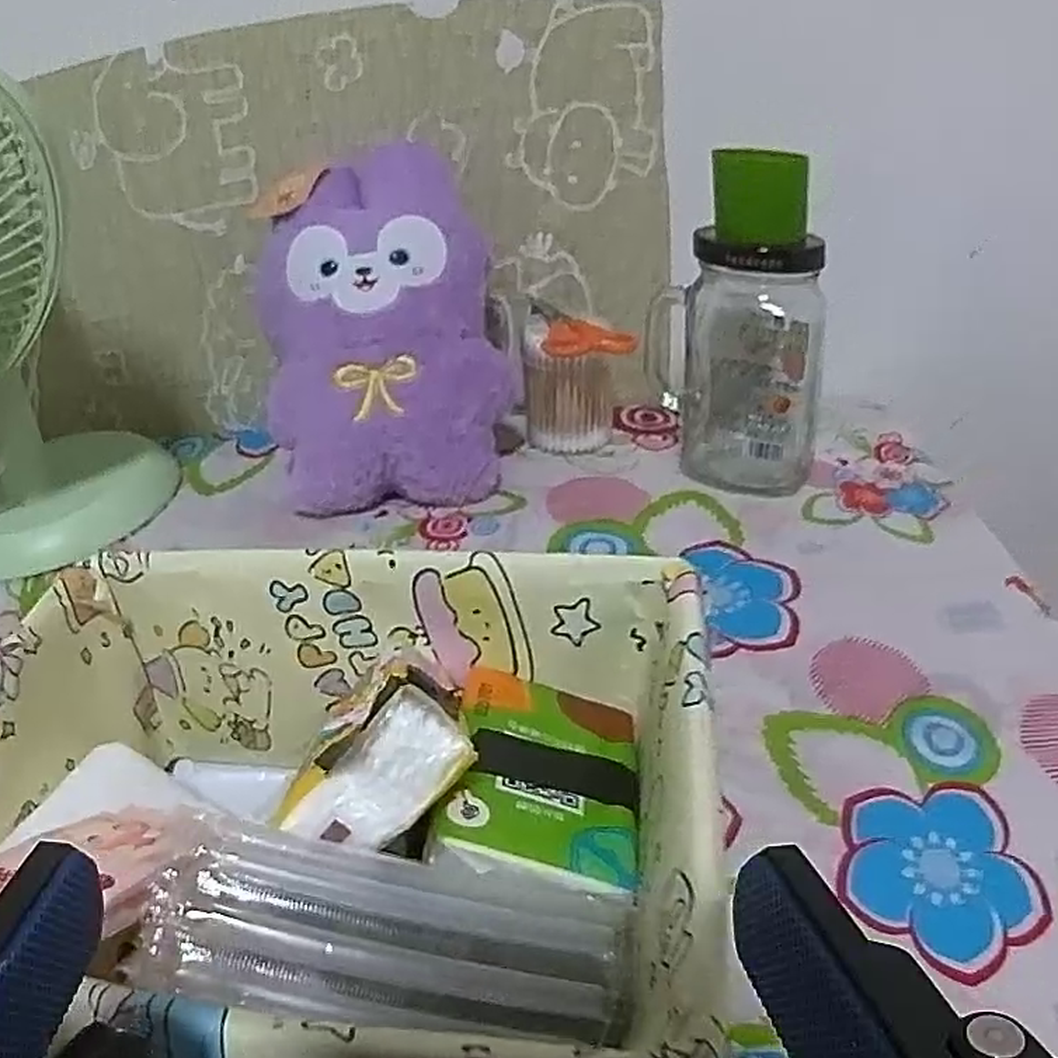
<question>checking depth order, the purple plush toy located at (387,394) or the pale yellow fabric box located at (215,654) nearer the camera?</question>
<answer>pale yellow fabric box</answer>
<question>how wide is the purple plush toy located at (387,394), more than 290 millimeters?</question>
<answer>No.</answer>
